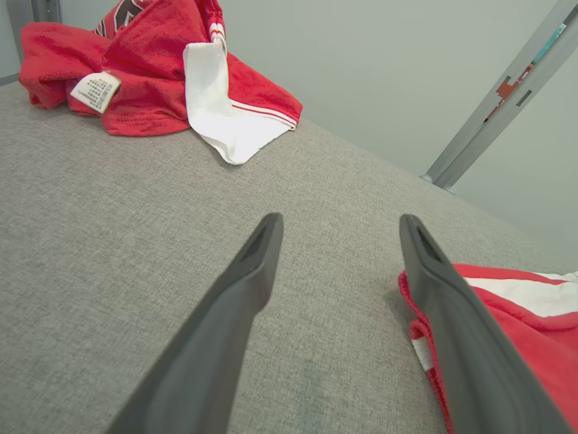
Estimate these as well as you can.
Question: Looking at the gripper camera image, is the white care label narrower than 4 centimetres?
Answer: Yes

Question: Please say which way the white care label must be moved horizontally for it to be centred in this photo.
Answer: right

